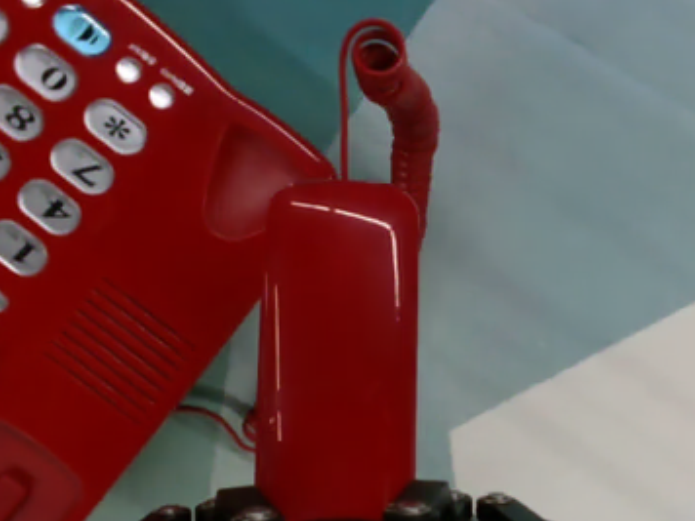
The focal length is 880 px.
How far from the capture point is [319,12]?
355 mm

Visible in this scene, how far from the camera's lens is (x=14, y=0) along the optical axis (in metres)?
0.323

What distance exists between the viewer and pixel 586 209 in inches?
14.02

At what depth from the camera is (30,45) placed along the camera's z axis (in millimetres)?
321

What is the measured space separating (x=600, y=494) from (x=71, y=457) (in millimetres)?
209

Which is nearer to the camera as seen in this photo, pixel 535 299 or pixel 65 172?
pixel 65 172

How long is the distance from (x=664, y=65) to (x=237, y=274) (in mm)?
189

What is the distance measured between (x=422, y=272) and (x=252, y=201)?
3.00 inches

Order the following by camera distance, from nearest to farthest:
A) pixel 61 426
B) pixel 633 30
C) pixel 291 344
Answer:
pixel 291 344 → pixel 61 426 → pixel 633 30

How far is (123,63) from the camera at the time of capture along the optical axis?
12.77 inches

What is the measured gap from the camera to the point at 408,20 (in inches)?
13.97

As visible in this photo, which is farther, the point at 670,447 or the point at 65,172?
the point at 670,447

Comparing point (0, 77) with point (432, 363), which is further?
point (432, 363)

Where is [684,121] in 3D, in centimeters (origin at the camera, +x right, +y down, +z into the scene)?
(13.4, -5.5, 35.5)

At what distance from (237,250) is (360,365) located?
6.30 inches

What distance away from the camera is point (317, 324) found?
178 mm

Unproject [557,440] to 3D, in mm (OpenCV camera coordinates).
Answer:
(86, 73, 360)

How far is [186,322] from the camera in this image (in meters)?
0.323

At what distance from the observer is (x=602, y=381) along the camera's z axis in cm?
35.9

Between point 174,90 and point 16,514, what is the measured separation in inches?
6.46

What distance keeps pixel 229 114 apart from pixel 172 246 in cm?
5.4

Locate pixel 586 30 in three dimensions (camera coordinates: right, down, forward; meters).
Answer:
(0.095, -0.092, 0.354)

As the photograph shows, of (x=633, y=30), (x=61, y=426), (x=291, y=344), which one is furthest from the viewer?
(x=633, y=30)
